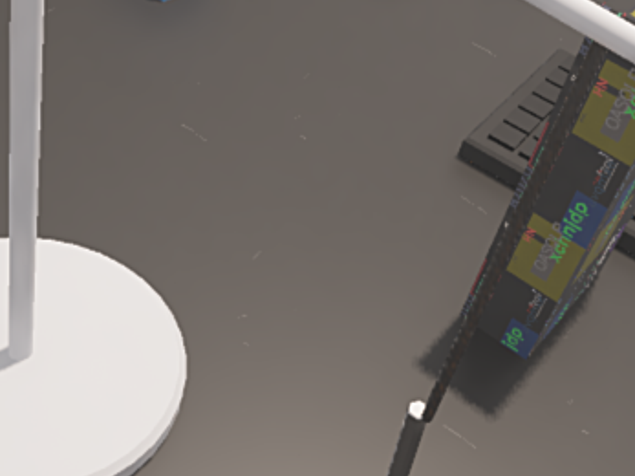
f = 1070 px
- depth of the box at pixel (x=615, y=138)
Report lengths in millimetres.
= 407
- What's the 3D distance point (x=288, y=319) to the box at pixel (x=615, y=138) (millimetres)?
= 162
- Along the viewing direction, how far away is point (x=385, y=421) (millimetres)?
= 449
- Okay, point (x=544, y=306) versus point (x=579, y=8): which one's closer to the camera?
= point (x=579, y=8)
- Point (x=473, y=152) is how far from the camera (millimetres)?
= 580
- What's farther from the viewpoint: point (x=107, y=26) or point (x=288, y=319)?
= point (x=107, y=26)
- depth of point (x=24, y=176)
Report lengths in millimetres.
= 349
